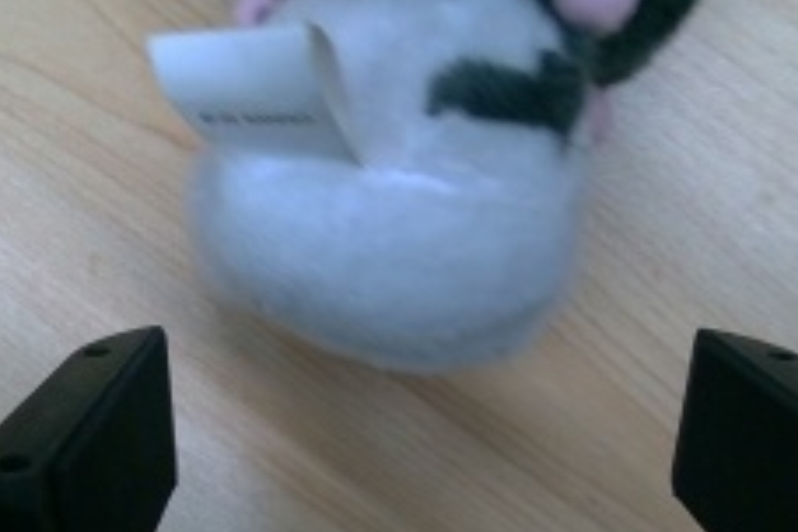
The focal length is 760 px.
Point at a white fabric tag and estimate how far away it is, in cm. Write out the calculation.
Location: (246, 78)
Edge pixels: (166, 92), (341, 92)
Size in pixels = 341 − 166 = 175 px
Real size ≈ 1.7 cm
Depth = focal length × real size ÷ size in pixels = 760 × 1.7 ÷ 175 = 7.4 cm
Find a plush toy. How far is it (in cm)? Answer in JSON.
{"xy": [397, 253], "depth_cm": 8.3}
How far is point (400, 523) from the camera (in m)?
0.137
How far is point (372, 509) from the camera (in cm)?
13.7
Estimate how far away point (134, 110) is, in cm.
13.2
